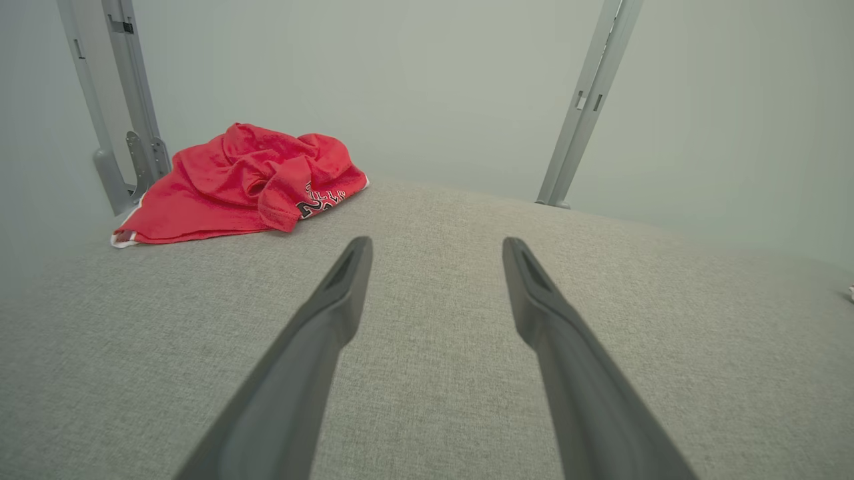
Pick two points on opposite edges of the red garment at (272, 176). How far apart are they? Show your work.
Actual size ≈ 22.9 cm
Edge pixels: (150, 188), (358, 168)
Apparent size = √((358 - 150)² + (188 - 168)²) = 209 px
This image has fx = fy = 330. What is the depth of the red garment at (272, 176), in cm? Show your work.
Distance = focal length × actual size / apparent size = 330 × 22.9 / 209 = 36.2 cm
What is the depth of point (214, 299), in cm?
24.0
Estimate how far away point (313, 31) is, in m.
0.659
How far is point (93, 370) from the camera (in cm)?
18.6
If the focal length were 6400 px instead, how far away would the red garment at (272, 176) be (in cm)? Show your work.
Distance = focal length × actual size / apparent size = 6400 × 22.9 / 209 = 701.2 cm
